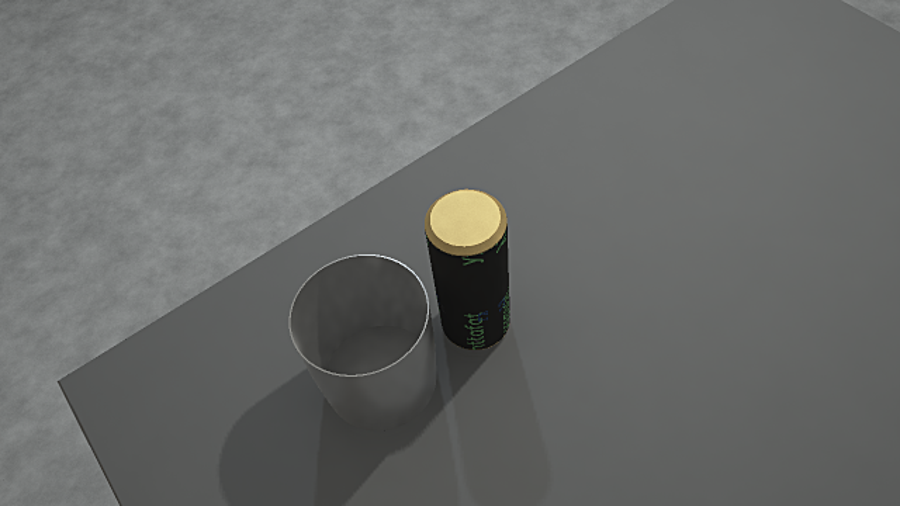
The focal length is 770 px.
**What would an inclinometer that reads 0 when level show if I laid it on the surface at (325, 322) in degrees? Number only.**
87

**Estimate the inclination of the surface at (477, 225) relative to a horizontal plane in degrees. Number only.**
0

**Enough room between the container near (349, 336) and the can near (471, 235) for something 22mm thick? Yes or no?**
no

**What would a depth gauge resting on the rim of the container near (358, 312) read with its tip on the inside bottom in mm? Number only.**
90

